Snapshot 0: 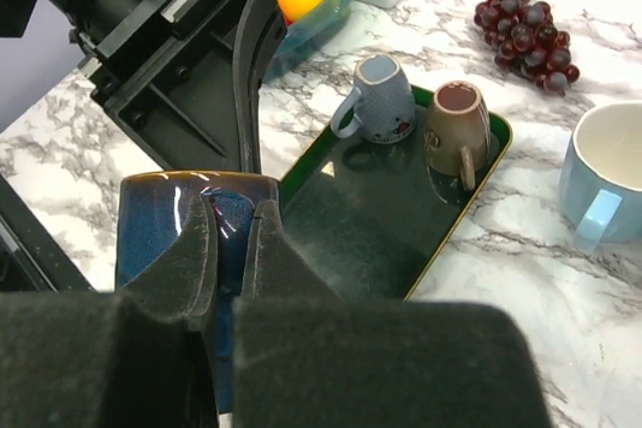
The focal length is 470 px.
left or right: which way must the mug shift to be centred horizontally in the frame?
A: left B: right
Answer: A: left
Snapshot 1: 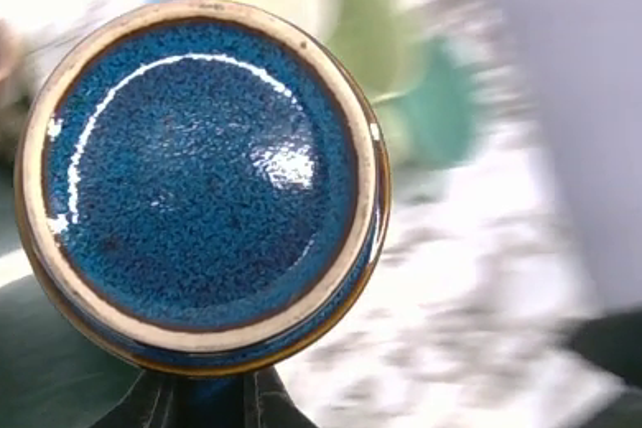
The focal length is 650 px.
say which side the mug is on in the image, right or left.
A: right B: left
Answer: B: left
